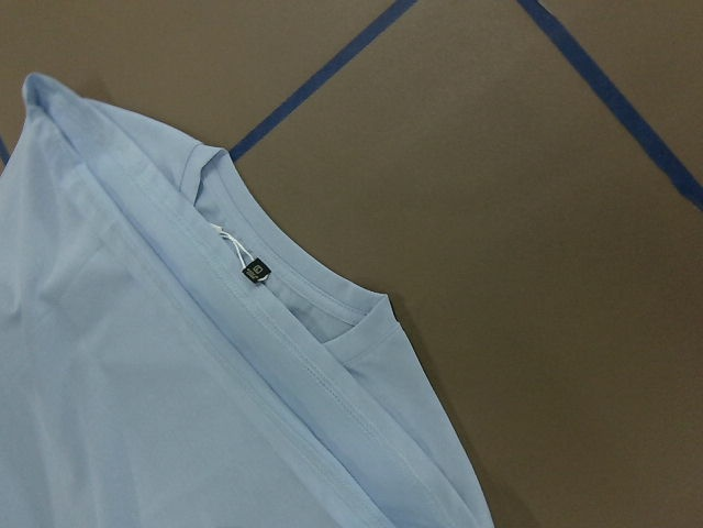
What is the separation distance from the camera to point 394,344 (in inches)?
12.29

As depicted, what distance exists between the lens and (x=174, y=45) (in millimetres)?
386

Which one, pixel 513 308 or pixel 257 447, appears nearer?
pixel 513 308

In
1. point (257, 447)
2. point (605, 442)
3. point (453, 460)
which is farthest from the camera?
point (257, 447)

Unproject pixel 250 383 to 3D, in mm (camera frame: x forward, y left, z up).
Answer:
(338, 68, -80)

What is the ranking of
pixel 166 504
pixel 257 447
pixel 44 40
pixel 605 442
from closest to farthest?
1. pixel 605 442
2. pixel 257 447
3. pixel 166 504
4. pixel 44 40

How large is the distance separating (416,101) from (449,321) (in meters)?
0.138

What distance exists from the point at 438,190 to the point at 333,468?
0.599 ft

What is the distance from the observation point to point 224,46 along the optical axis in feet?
1.212

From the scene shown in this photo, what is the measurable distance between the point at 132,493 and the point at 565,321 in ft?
1.058

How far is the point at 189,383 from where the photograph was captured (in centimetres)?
35.6

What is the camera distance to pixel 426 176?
12.30 inches

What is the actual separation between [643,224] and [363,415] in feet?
0.627

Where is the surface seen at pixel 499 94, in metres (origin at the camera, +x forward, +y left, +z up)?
(0.300, -0.086, 0.099)

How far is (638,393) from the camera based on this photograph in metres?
0.266

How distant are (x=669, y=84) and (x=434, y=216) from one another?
14.2cm

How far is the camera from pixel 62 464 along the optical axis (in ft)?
1.297

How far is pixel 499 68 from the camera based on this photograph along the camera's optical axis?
0.986 feet

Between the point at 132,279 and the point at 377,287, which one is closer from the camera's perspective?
the point at 377,287

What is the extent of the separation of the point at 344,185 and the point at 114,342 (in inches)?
8.31

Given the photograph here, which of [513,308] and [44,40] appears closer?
[513,308]

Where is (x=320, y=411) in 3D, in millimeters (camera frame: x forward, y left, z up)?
(321, 21, -94)

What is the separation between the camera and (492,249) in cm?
29.6
